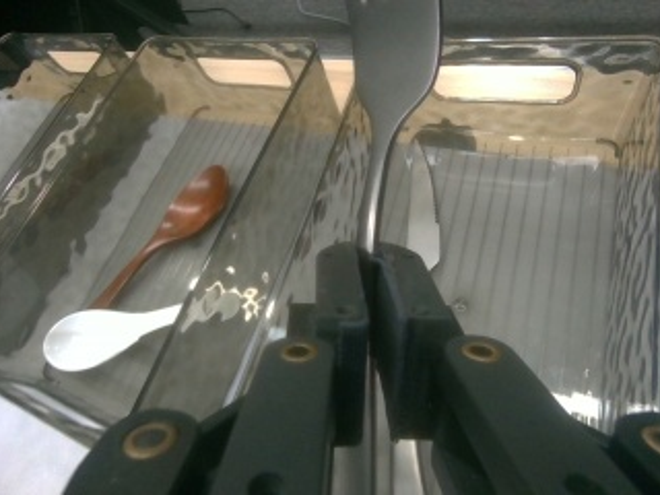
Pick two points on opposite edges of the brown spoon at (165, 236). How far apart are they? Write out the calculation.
True span ≈ 13.4 cm
Opposite edges: (96, 306), (226, 176)
Span in pixels = √((226 - 96)² + (306 - 176)²) = 184 px
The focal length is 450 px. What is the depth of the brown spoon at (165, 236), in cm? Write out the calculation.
Depth = focal length × true span / span in pixels = 450 × 13.4 / 184 = 32.8 cm
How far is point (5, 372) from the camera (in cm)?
28.7
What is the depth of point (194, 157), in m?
0.376
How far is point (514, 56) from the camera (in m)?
0.248
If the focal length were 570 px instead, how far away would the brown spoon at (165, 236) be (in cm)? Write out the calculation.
Depth = focal length × true span / span in pixels = 570 × 13.4 / 184 = 41.5 cm
